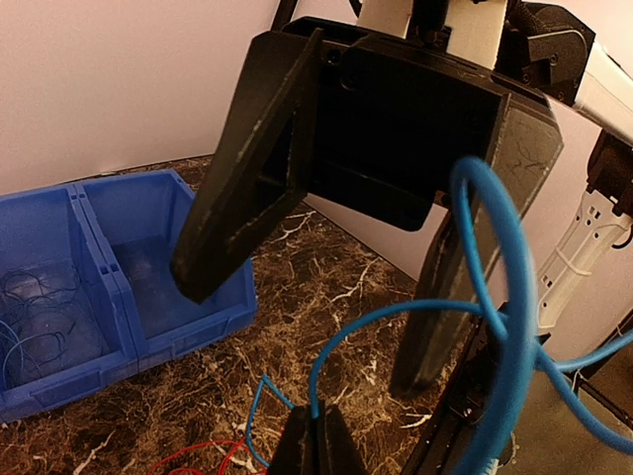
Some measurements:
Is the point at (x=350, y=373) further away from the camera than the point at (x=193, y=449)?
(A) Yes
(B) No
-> A
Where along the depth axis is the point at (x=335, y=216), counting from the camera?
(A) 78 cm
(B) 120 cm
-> A
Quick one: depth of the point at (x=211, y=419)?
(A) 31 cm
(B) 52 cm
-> A
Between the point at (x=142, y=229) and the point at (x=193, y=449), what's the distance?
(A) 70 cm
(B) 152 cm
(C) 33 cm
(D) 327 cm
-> C
